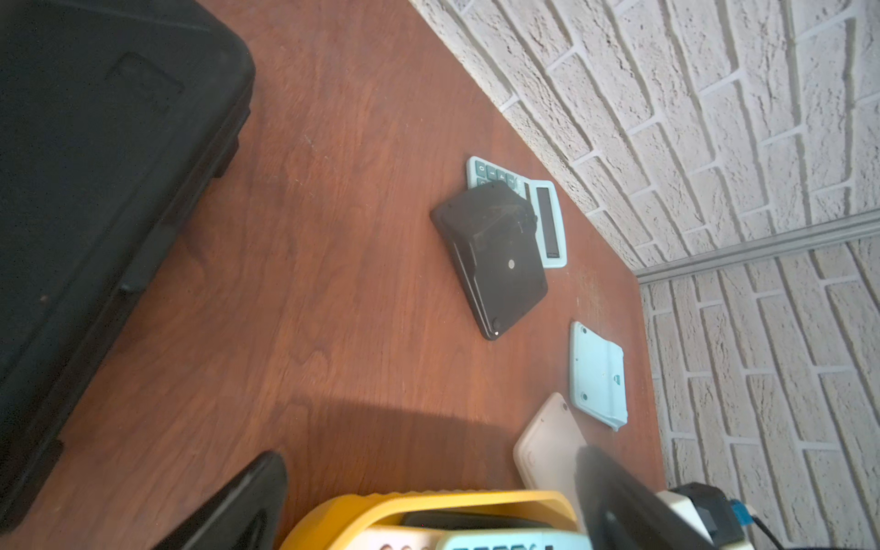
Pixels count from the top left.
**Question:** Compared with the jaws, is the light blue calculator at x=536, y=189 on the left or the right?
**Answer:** Right.

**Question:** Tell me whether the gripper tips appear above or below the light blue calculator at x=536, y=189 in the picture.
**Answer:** Below.

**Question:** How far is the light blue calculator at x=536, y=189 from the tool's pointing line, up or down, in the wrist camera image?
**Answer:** Up: 0.005 m.

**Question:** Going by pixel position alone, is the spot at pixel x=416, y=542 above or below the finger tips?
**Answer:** Below.

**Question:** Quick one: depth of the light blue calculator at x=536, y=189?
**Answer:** 0.419 m.

